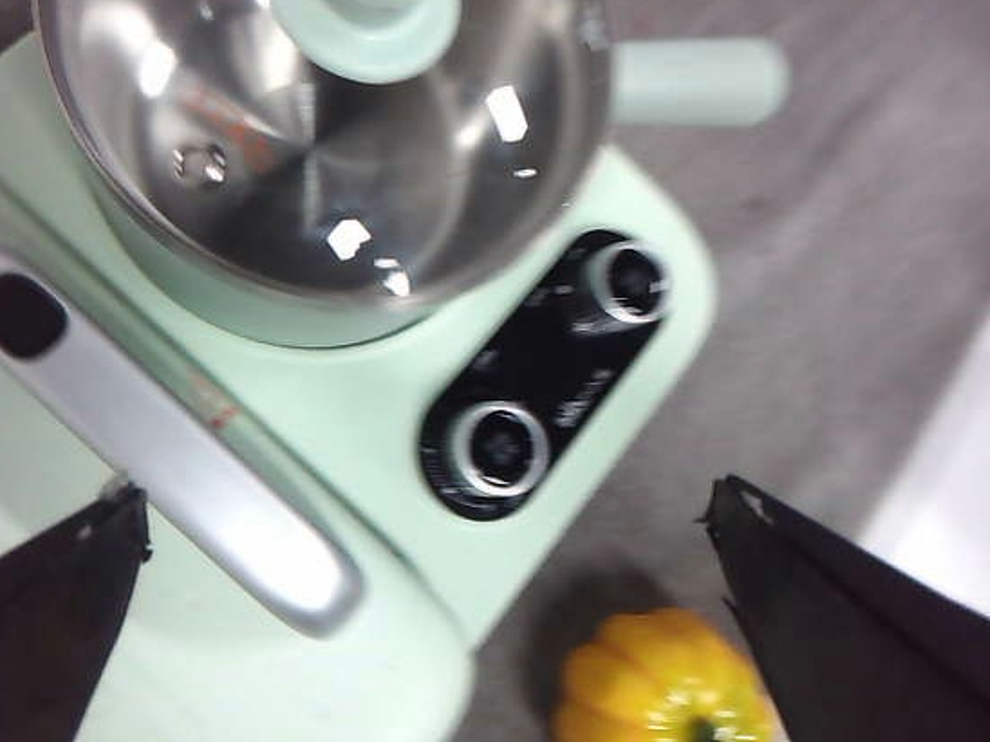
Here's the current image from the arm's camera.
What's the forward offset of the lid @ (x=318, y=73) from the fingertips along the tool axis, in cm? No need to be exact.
11 centimetres.
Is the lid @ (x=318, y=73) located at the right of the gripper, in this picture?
No.
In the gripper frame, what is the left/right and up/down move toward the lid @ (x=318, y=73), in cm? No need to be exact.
3 centimetres left, 5 centimetres up.
